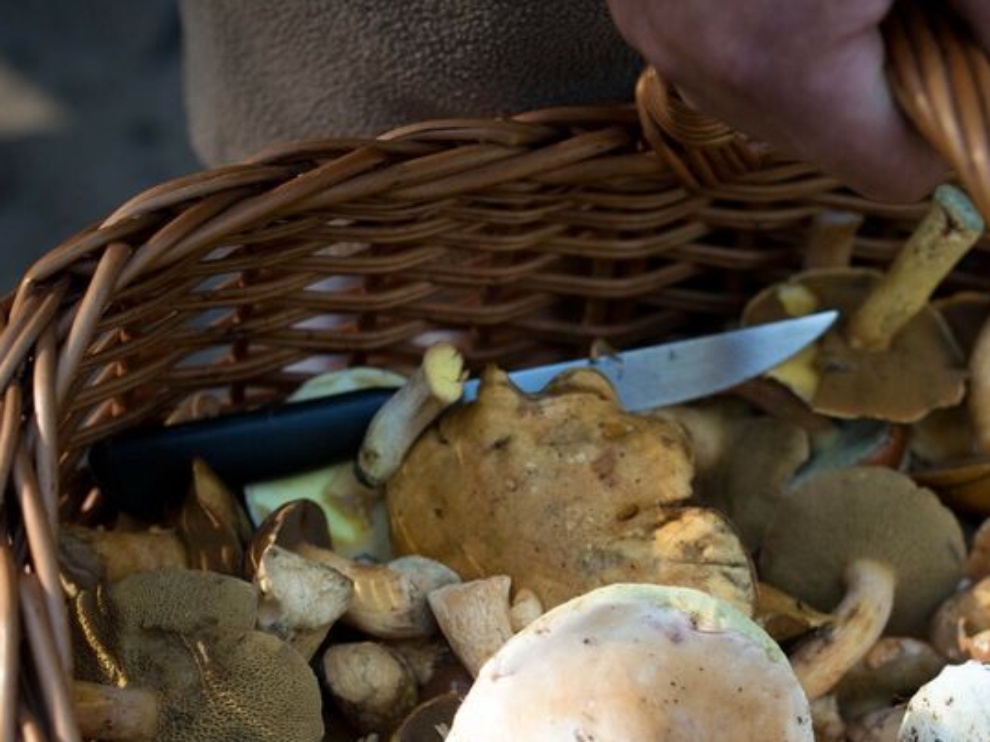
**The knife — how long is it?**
Approximately 8.3 inches.

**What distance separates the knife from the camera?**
Approximately 24.3 inches.

